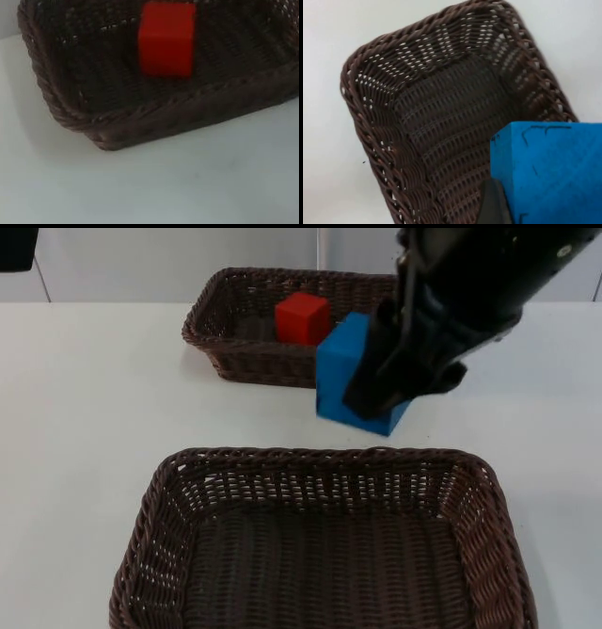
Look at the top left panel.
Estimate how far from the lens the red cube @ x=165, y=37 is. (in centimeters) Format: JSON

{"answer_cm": 53.9}

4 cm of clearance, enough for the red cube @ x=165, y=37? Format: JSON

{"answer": false}

